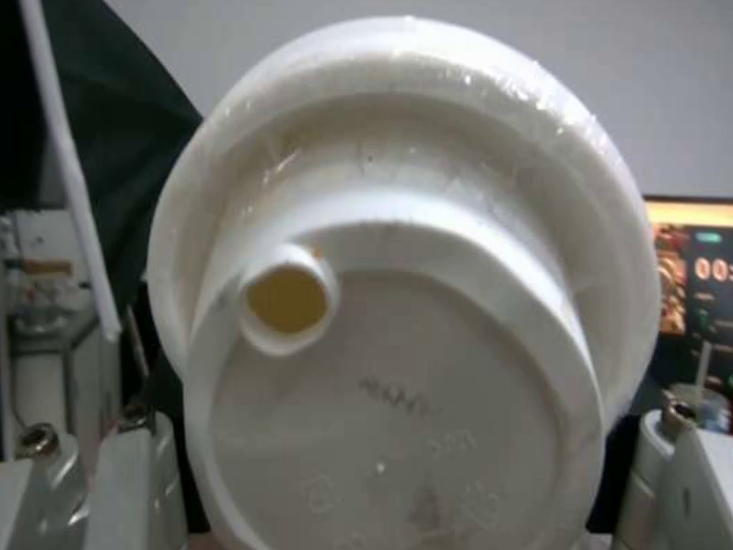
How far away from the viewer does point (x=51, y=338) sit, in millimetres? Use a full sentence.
The z-distance from the camera to point (x=51, y=338) is 1449 millimetres.

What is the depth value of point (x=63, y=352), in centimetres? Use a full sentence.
Measured from the camera, point (x=63, y=352) is 147.1 centimetres away.

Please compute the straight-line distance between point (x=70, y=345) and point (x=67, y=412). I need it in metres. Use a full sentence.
A straight line from point (x=70, y=345) to point (x=67, y=412) would be 0.188 metres long.

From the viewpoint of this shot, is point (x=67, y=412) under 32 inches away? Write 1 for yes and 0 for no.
0

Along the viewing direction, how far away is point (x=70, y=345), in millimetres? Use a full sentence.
From the viewpoint of this photo, point (x=70, y=345) is 1497 millimetres away.

